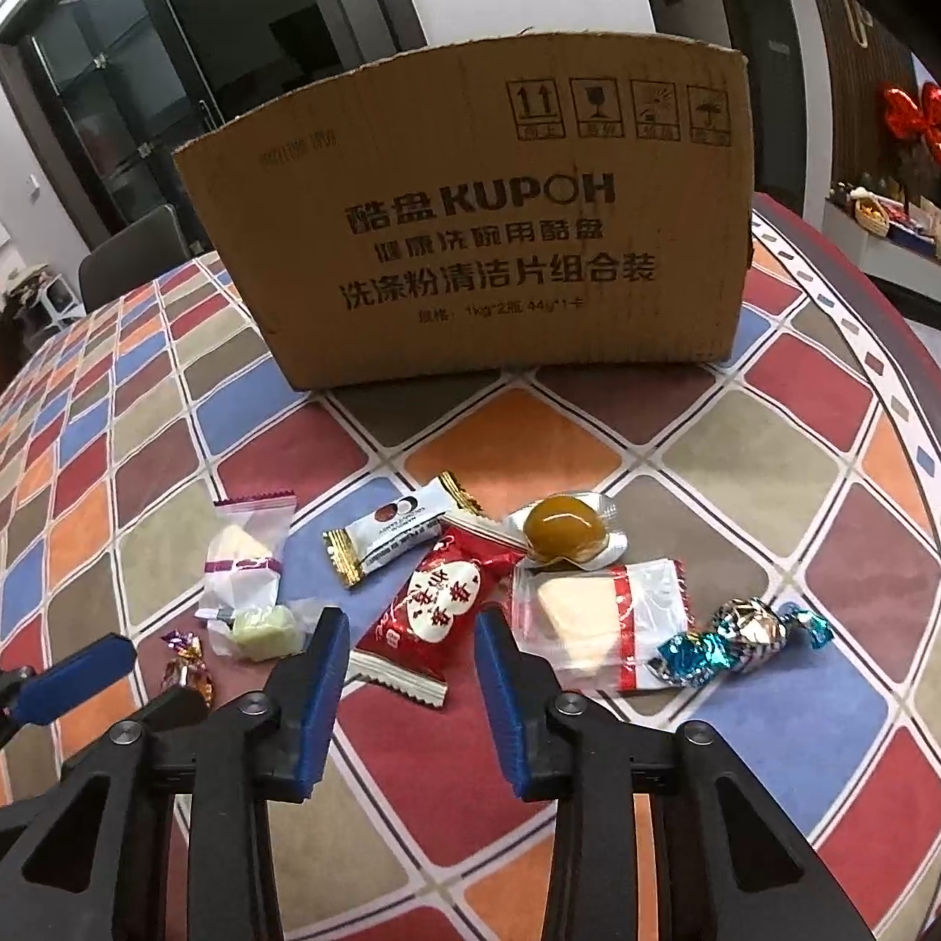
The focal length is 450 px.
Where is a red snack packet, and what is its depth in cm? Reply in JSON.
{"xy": [402, 651], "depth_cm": 12.8}
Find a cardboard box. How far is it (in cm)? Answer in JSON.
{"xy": [519, 200], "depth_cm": 13.2}
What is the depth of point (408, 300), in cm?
17.7
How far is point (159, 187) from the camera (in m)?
1.19
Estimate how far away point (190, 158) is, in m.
0.13
